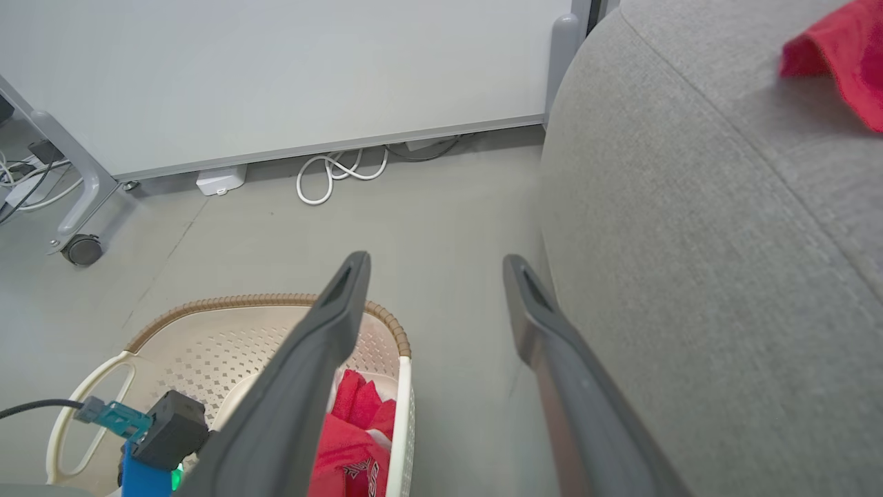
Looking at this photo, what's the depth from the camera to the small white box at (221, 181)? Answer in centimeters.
About 72.6 centimeters from the camera.

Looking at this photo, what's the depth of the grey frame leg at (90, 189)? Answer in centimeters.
About 67.2 centimeters from the camera.

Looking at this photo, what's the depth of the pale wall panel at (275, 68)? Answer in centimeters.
About 55.0 centimeters from the camera.

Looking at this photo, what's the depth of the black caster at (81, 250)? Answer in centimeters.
About 62.7 centimeters from the camera.

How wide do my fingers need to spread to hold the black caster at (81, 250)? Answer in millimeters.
Best guess: 65 millimeters.

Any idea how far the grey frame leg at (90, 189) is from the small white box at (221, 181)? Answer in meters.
Around 0.262 meters.

